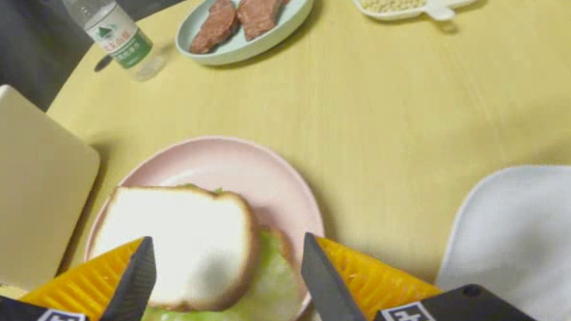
Quick one: depth of the leafy greens at (261, 304), in cm? Answer in JSON.

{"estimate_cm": 18.2}

Quick one: depth of the pink plate at (281, 182), in cm? Answer in JSON.

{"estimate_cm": 23.7}

Quick one: depth of the spot at (276, 312), in cm? Answer in JSON.

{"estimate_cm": 17.7}

